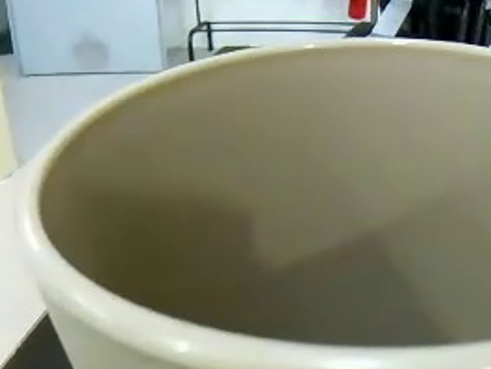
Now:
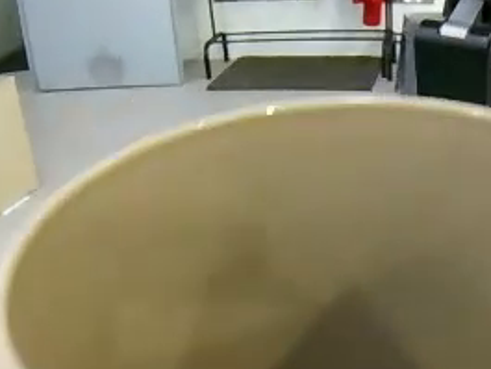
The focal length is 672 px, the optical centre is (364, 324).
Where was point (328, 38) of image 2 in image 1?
[313, 29]
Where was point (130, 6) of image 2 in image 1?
out of view
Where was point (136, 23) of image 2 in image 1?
[121, 9]
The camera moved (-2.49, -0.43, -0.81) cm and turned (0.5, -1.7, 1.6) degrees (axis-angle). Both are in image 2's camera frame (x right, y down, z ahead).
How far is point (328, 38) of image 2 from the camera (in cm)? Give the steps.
In image 1: (313, 29)
Lens distortion: too large to triangulate
Depth by eye ~ 371.5 cm
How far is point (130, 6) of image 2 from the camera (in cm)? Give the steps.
In image 1: out of view, so can't triangulate
Depth by eye ~ 327.8 cm
